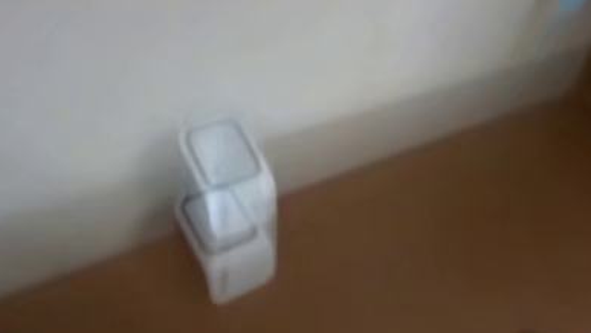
Which is more close to camera, the point at (89, 19) or the point at (445, 48)?
A: the point at (445, 48)
B: the point at (89, 19)
=> B
Calculate the distance from the point at (69, 249) to the point at (550, 71).
A: 1699 millimetres
B: 855 millimetres
C: 430 millimetres
=> B
Can you tell me which is farther away, the point at (550, 71) or the point at (69, 249)?
A: the point at (69, 249)
B: the point at (550, 71)
=> B
